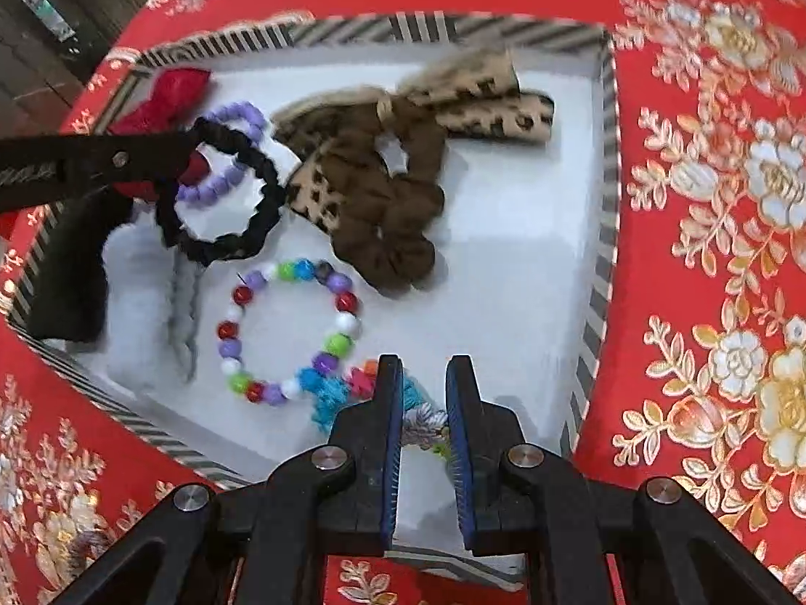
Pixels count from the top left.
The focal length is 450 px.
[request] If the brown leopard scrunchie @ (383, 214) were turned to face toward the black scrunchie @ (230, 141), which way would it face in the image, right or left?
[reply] left
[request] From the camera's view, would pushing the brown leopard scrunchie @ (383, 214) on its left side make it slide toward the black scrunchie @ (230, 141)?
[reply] no
